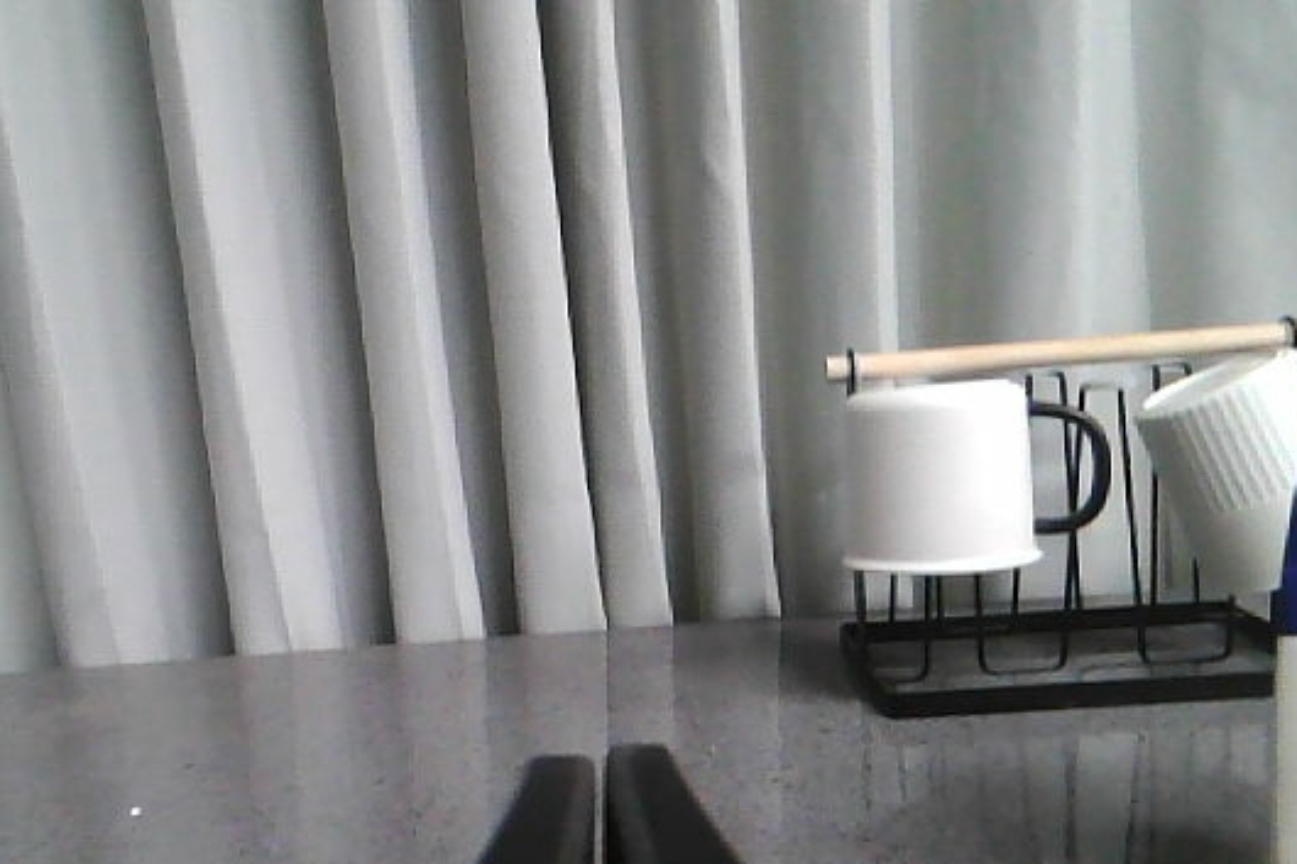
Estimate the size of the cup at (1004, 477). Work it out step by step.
Physical size ≈ 12.5 cm
Edge pixels: (845, 477), (1109, 477)
Apparent size = 1109 − 845 = 264 px
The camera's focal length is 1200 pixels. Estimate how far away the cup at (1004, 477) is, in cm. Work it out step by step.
Depth = focal length × physical size / apparent size = 1200 × 12.5 / 264 = 56.8 cm
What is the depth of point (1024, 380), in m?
0.645
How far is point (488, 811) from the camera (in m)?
0.519
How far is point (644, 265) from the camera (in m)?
0.785
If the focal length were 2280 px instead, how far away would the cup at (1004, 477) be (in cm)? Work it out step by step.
Depth = focal length × physical size / apparent size = 2280 × 12.5 / 264 = 108.0 cm
